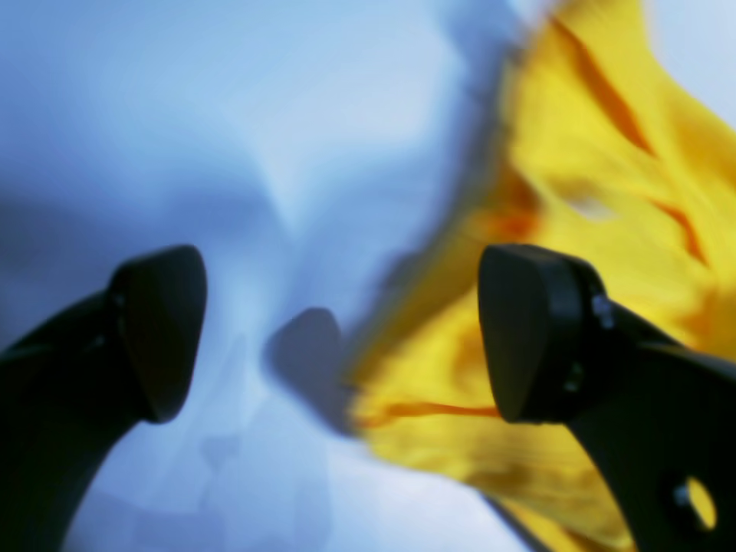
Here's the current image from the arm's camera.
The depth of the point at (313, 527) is 18.8 centimetres.
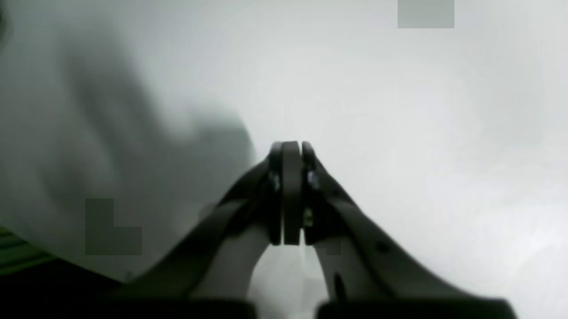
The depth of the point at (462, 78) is 16.0 centimetres.
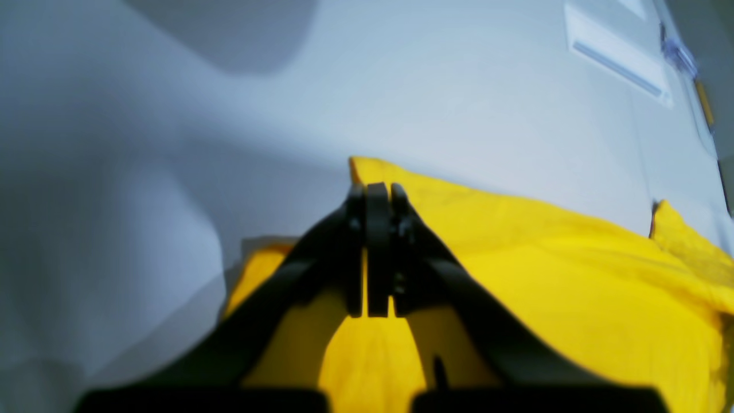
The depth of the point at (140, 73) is 22.4 centimetres.
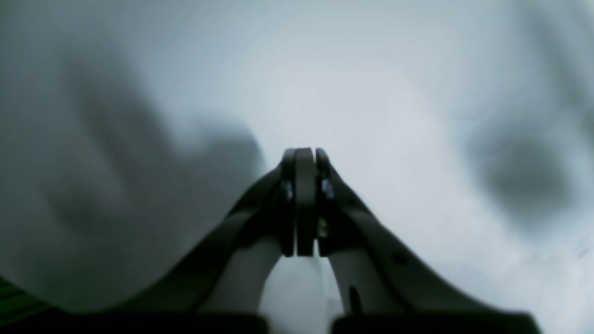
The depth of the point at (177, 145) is 21.3 centimetres.
